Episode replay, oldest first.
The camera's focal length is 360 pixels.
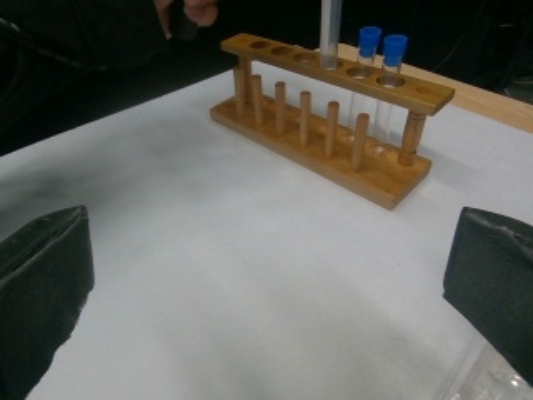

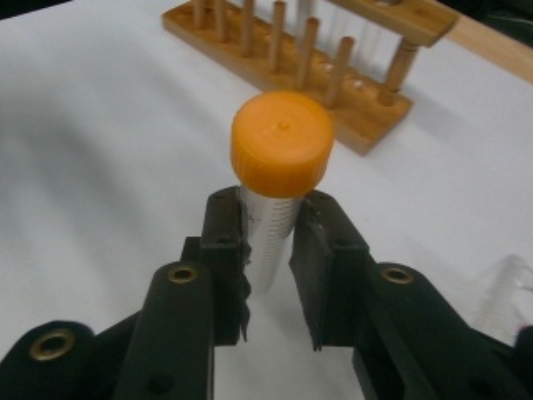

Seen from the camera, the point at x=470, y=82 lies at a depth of 347 mm.
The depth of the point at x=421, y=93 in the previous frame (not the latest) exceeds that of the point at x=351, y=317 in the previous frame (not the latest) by 44 mm.
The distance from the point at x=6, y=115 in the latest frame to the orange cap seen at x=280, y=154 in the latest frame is 310 mm.
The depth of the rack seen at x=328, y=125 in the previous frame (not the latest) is 326 mm.
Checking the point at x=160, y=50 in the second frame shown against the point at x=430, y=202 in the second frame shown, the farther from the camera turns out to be the point at x=160, y=50 in the second frame shown.
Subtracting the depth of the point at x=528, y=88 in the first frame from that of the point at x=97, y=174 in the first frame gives -1300 mm.
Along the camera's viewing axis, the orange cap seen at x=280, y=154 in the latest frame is 56 mm out.
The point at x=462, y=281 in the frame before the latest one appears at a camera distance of 87 mm.
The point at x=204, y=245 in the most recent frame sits 74 mm from the camera.
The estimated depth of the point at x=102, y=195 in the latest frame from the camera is 239 mm.
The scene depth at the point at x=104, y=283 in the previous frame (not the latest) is 273 mm.
